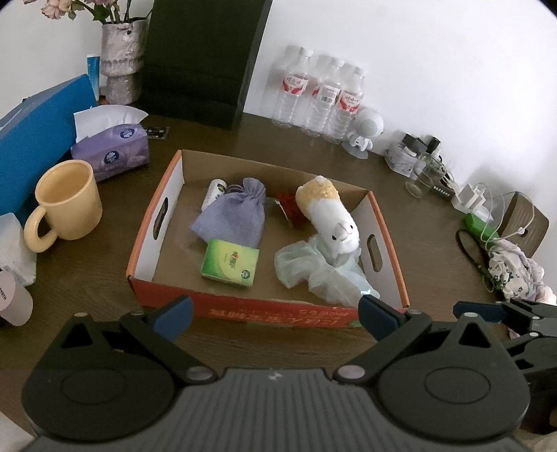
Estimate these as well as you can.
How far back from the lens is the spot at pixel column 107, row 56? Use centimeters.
The distance from the camera to the spot at pixel column 107, row 56 is 41.3 centimeters.
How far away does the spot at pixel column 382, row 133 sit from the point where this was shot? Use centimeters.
In camera coordinates, the spot at pixel column 382, row 133 has a depth of 67.6 centimeters.
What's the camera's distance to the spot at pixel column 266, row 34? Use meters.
Relative to the camera, the spot at pixel column 266, row 34 sits at a depth of 0.493 meters.
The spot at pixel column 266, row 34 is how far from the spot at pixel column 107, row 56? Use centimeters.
The estimated distance from the spot at pixel column 266, row 34 to the spot at pixel column 107, row 56 is 39.8 centimeters.
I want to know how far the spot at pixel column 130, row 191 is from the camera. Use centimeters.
Along the camera's viewing axis, the spot at pixel column 130, row 191 is 38.0 centimeters out.
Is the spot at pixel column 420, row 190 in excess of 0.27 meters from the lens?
Yes
